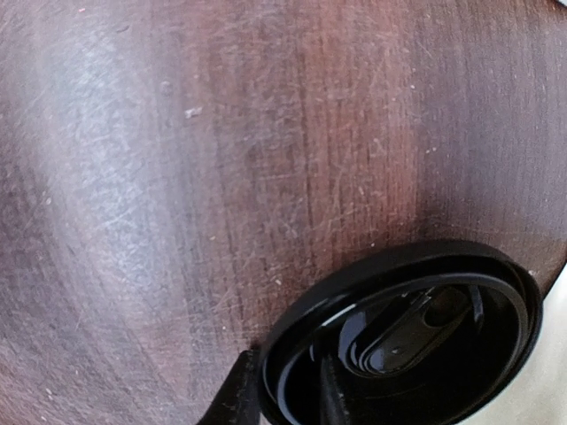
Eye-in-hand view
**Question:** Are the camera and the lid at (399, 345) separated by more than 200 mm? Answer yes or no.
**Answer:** no

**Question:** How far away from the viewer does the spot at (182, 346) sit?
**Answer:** 91 mm

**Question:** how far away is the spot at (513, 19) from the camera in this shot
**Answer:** 62 mm

